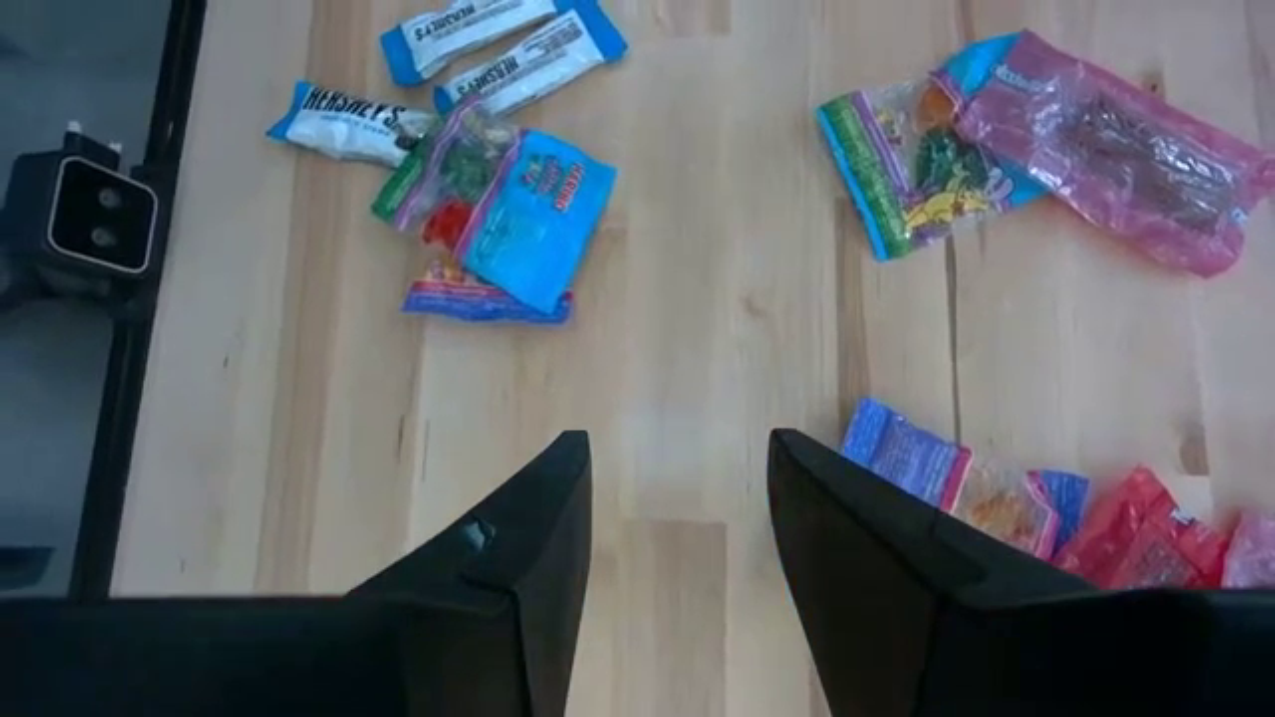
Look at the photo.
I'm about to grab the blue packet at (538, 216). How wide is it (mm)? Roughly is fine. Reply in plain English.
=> The breadth of the blue packet at (538, 216) is about 46 mm.
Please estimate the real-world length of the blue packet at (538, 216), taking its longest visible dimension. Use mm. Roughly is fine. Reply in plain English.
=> The estimated length of the blue packet at (538, 216) is 69 mm.
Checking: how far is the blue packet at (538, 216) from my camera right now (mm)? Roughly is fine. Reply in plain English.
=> The distance from the camera to the blue packet at (538, 216) is 273 mm.
